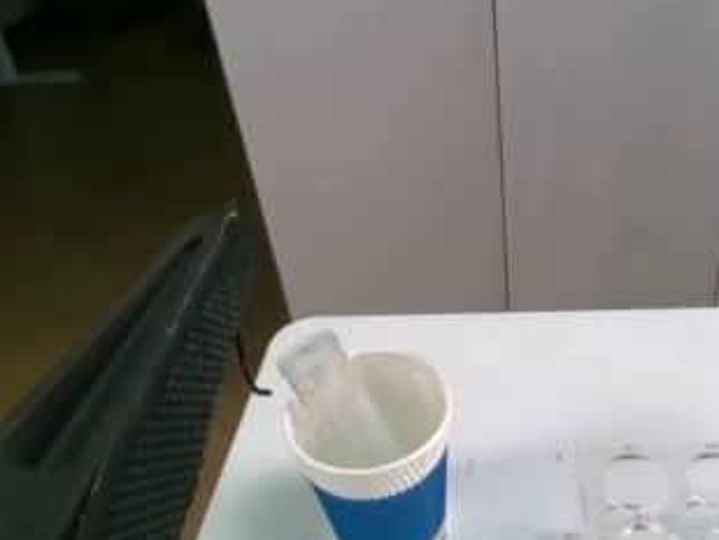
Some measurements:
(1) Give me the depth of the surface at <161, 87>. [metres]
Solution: Approx. 2.920 metres
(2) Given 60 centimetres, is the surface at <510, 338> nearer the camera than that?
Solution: Yes
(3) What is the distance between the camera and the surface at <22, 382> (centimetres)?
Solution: Approx. 177.1 centimetres
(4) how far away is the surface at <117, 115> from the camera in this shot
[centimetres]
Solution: Approx. 279.3 centimetres
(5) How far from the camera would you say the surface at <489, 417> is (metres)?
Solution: Approx. 0.443 metres
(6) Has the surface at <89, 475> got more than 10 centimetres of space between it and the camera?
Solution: No
